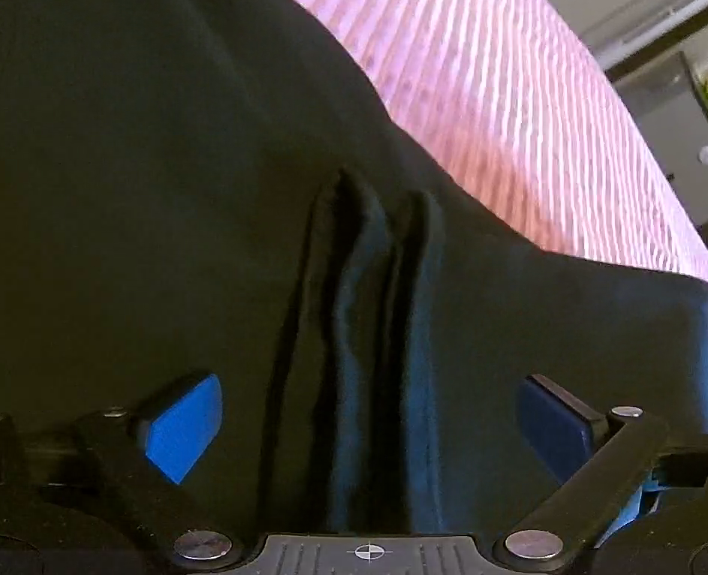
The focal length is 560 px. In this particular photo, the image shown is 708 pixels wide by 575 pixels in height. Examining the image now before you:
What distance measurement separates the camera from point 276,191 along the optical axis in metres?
0.184

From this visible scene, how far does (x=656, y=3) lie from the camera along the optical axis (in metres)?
1.682

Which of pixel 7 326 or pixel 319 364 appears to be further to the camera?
pixel 319 364

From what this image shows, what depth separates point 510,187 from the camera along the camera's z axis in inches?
12.54

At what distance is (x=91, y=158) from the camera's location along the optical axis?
0.471 feet

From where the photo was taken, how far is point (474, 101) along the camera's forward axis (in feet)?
1.081

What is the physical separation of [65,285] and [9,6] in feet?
0.298

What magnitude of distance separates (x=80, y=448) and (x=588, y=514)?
8.3 cm

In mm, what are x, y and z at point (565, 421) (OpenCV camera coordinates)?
(47, 30, 117)

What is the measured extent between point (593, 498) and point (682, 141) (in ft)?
6.551

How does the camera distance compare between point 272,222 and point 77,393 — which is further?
point 272,222

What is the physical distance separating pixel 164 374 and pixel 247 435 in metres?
0.029

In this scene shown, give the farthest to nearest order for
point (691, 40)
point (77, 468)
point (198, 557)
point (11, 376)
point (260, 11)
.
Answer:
1. point (691, 40)
2. point (260, 11)
3. point (11, 376)
4. point (77, 468)
5. point (198, 557)

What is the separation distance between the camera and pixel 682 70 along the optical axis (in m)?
1.609

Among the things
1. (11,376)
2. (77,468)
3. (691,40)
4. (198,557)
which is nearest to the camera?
(198,557)

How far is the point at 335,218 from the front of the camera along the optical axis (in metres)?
0.195

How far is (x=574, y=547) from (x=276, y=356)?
0.114 m

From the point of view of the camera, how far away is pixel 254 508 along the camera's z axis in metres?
0.145

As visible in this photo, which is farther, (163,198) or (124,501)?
(163,198)

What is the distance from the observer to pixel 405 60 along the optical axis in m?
0.287

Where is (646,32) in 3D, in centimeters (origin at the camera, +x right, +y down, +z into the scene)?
(101.6, -88.1, 162.9)

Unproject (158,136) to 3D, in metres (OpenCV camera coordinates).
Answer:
(-0.060, -0.045, 0.160)

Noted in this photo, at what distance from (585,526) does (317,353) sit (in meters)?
0.113
